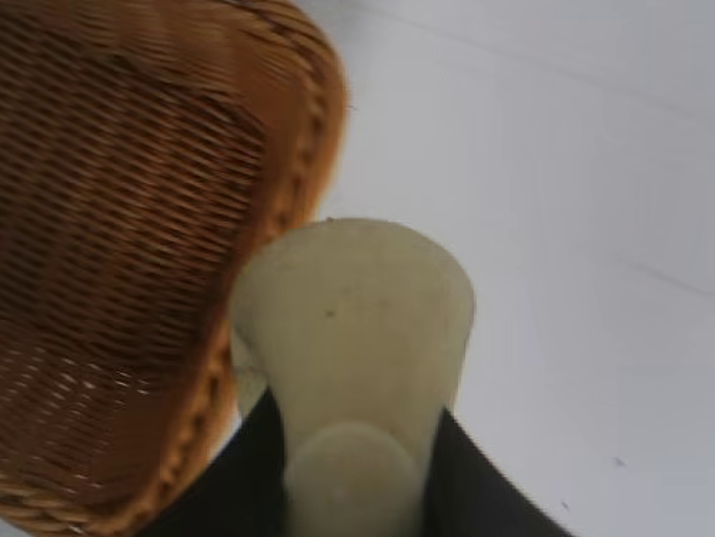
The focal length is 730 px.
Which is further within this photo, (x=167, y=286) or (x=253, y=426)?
(x=167, y=286)

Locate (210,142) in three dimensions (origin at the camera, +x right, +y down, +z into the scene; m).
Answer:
(-0.062, -0.054, 0.307)

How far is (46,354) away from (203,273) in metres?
0.070

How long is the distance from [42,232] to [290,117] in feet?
0.422

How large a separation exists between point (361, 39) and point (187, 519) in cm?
26.9

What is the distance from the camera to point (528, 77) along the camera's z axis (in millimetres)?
316

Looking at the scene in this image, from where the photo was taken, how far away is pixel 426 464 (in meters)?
0.091

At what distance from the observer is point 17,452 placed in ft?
0.814

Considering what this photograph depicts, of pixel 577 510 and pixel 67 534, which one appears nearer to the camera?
pixel 67 534

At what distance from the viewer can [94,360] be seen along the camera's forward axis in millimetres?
305

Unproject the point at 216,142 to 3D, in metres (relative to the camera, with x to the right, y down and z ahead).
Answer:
(-0.060, -0.054, 0.308)

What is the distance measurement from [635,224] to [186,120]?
0.198m

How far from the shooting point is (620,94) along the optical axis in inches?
12.49

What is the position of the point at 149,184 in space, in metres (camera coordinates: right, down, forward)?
(-0.088, -0.035, 0.308)

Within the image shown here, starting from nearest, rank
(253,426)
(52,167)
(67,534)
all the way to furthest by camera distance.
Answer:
(253,426) → (67,534) → (52,167)

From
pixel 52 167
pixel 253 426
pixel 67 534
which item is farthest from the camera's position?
pixel 52 167

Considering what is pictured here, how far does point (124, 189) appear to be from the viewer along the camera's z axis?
12.07 inches

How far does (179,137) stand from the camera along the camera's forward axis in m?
0.307

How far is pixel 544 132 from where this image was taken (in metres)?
0.317

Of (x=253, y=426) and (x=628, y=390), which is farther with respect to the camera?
(x=628, y=390)

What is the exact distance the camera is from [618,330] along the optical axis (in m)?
0.319

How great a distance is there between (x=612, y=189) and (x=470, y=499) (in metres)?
0.262

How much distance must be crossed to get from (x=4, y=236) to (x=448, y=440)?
265 millimetres
